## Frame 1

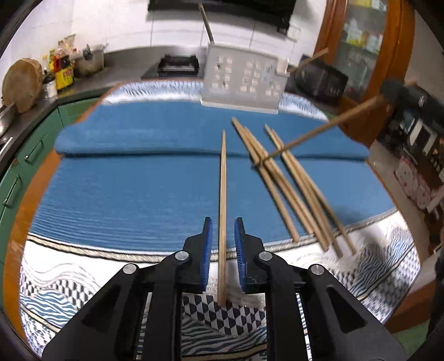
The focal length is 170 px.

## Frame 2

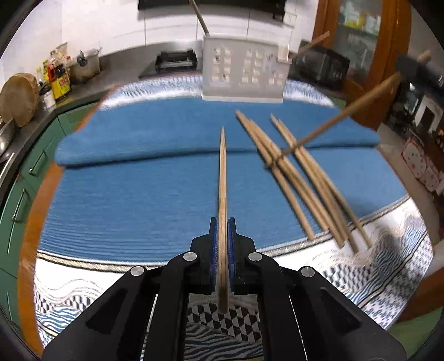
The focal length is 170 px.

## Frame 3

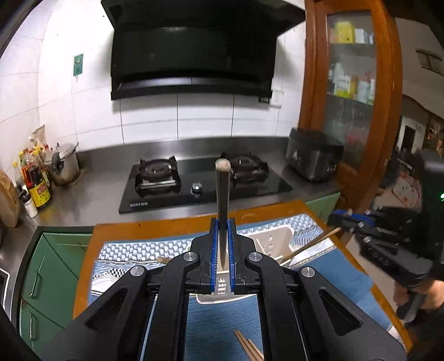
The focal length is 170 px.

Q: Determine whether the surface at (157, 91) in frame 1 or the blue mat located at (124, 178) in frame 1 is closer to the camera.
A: the blue mat located at (124, 178) in frame 1
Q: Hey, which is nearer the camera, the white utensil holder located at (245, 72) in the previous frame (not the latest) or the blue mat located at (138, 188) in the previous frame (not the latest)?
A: the blue mat
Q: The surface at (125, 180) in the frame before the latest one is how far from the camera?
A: around 19 centimeters
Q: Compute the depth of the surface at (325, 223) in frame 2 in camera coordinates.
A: around 17 centimeters
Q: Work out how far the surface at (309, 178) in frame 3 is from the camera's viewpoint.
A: around 81 centimeters
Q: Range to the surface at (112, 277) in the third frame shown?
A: around 30 centimeters
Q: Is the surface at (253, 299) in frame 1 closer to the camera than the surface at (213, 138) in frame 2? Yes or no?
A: yes
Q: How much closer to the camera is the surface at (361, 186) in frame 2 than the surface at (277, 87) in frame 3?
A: 74 centimeters
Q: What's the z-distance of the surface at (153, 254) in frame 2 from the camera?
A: around 14 centimeters
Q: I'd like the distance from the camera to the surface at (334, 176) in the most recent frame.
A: around 87 centimeters
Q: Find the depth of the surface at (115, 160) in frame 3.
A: around 85 centimeters
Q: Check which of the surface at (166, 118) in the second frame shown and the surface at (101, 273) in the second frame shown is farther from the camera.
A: the surface at (166, 118) in the second frame shown
